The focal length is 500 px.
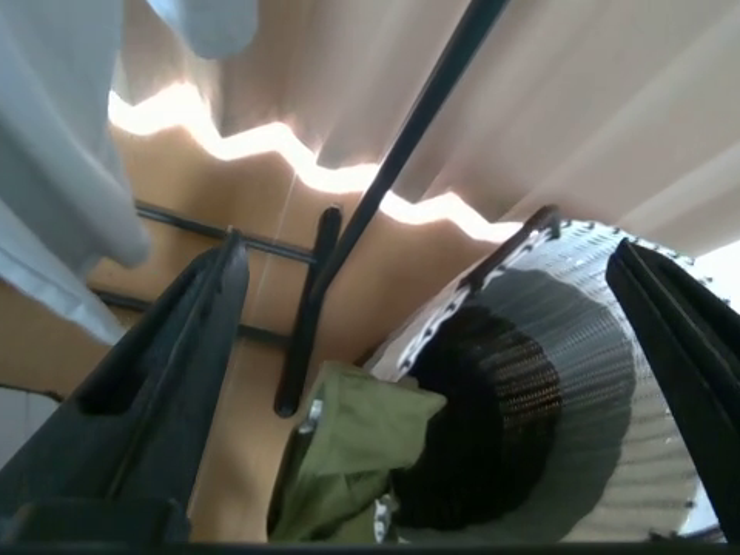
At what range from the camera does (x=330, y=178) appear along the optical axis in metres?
0.99

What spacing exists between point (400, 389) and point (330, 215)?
59.5cm

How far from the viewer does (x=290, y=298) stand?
2.947ft

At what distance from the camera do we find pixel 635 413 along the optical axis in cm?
65.7

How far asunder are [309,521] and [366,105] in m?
0.62

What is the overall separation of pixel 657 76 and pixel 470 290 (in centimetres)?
46.1

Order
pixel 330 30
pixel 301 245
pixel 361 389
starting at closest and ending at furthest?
pixel 361 389, pixel 330 30, pixel 301 245

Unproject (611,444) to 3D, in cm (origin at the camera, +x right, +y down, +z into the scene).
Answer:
(33.4, 23.1, 66.8)

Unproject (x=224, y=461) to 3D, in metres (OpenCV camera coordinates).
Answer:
(-0.228, 0.291, 0.794)

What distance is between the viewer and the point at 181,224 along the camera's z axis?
0.87 metres

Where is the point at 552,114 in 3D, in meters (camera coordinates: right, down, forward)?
(0.288, -0.256, 0.769)

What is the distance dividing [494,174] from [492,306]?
0.861 ft

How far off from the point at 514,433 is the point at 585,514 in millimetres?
272

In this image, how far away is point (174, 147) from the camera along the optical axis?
907 millimetres

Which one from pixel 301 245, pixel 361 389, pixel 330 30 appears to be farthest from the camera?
pixel 301 245

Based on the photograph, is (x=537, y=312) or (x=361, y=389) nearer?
(x=361, y=389)

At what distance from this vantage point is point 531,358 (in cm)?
85.5

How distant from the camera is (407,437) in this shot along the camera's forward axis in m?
0.43

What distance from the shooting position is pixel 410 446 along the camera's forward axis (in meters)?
0.43

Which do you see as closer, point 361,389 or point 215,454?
point 361,389

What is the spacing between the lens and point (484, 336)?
881 millimetres

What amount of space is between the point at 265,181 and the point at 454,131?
0.36 metres
